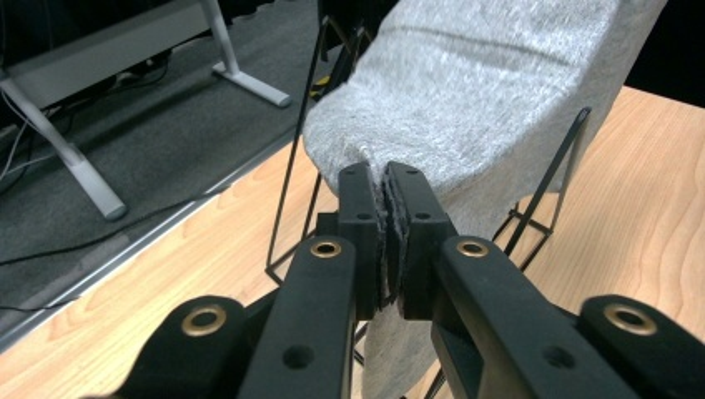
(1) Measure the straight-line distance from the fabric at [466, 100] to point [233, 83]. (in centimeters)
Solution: 176.0cm
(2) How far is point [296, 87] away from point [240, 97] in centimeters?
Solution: 26.3cm
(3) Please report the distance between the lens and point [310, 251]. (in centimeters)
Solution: 7.5cm
